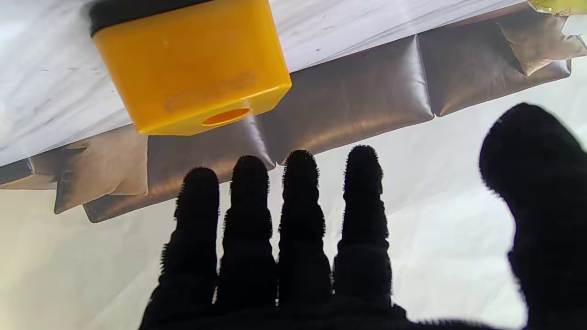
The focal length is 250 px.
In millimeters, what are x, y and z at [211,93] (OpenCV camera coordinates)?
(-52, -47, 161)

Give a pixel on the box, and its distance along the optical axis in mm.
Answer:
[192,64], 156 mm

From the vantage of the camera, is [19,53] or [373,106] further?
[373,106]

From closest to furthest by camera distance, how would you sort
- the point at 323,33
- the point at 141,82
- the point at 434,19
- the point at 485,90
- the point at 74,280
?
the point at 141,82 < the point at 323,33 < the point at 434,19 < the point at 74,280 < the point at 485,90

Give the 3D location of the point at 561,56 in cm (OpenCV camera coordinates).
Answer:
(67.6, -27.6, 61.5)

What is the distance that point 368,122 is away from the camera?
1.826 ft

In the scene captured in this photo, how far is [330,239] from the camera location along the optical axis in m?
0.560

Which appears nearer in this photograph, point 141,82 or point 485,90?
point 141,82

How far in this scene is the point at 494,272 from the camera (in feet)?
2.042

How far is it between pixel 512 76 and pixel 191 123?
2.491 ft

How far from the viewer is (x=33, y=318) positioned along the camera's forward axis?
498mm

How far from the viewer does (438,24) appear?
1.691 ft

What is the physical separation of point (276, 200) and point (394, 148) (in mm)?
292

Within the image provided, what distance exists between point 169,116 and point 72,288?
581 millimetres

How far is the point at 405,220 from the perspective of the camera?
22.91 inches

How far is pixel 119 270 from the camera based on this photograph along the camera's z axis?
1.687 feet

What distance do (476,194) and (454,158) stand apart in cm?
10.8

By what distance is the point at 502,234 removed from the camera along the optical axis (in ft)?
2.030
